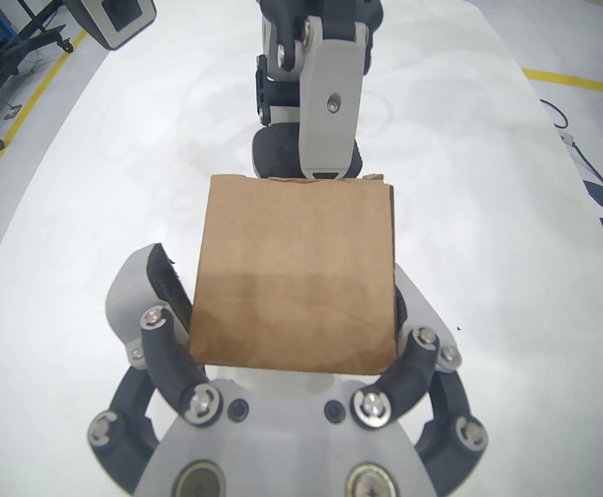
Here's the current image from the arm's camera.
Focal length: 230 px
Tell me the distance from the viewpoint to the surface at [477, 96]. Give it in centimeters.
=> 24.8 centimeters
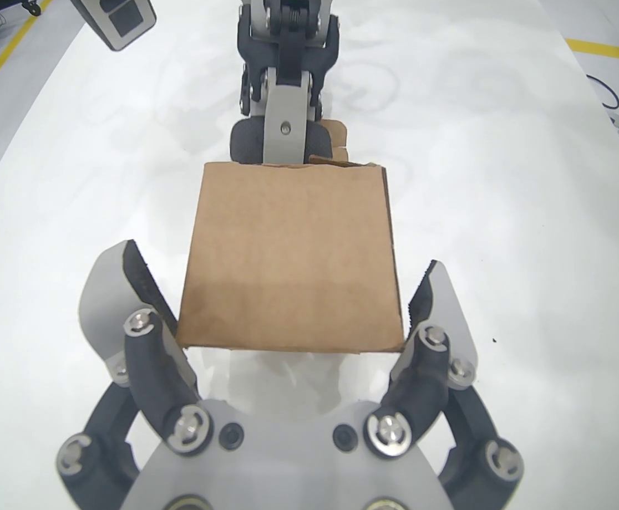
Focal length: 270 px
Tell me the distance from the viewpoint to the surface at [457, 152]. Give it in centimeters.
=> 22.5 centimeters
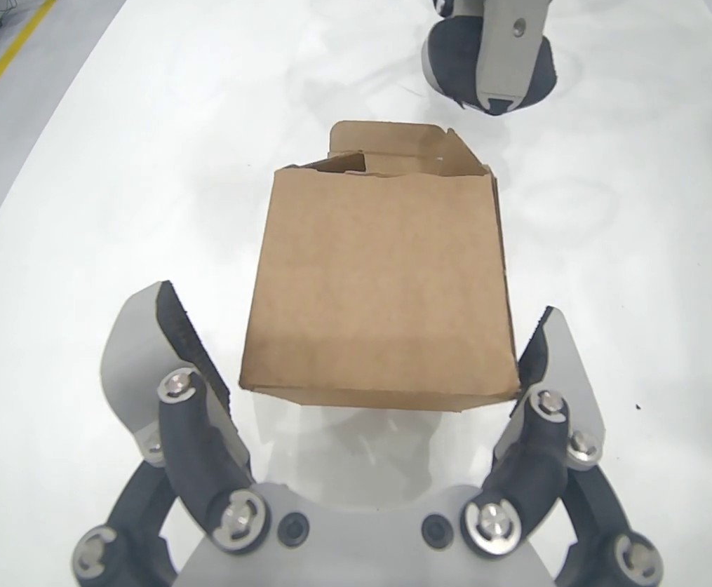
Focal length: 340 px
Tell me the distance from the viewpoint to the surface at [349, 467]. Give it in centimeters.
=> 15.5 centimeters
